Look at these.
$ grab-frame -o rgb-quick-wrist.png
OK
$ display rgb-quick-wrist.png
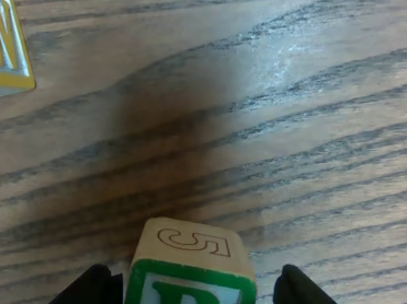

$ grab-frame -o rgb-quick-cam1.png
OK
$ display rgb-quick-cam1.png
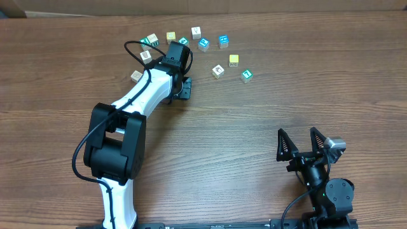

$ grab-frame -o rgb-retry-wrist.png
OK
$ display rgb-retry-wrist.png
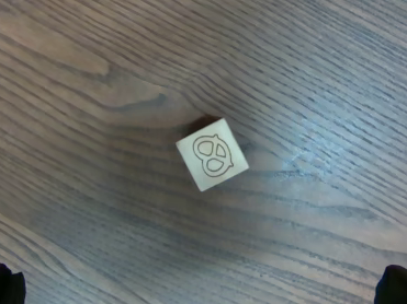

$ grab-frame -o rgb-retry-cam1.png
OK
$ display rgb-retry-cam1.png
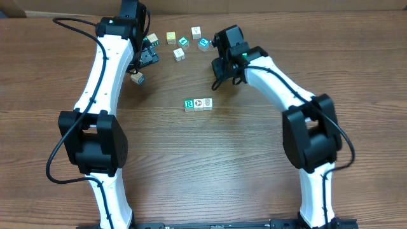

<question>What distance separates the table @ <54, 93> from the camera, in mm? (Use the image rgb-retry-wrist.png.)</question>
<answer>The camera is 222 mm from the table @ <54, 93>.</answer>
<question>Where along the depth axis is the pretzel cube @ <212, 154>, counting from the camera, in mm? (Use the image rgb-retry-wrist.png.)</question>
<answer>It's 191 mm away.</answer>
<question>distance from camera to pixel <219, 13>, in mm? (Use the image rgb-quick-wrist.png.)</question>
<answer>103 mm, roughly.</answer>
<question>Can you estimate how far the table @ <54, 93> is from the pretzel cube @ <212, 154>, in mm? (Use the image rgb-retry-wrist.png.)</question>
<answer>Somewhere around 111 mm.</answer>
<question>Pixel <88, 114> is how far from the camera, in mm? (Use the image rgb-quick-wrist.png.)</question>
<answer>I'd say 105 mm.</answer>
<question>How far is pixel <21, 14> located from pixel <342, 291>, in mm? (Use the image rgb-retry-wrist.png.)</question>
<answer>About 267 mm apart.</answer>
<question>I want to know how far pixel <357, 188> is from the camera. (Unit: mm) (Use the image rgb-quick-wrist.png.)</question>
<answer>It's 110 mm away.</answer>
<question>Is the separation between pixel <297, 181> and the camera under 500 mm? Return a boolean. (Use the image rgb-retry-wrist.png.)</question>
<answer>True</answer>
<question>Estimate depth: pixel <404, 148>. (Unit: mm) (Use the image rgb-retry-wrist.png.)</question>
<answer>It's roughly 216 mm from the lens.</answer>
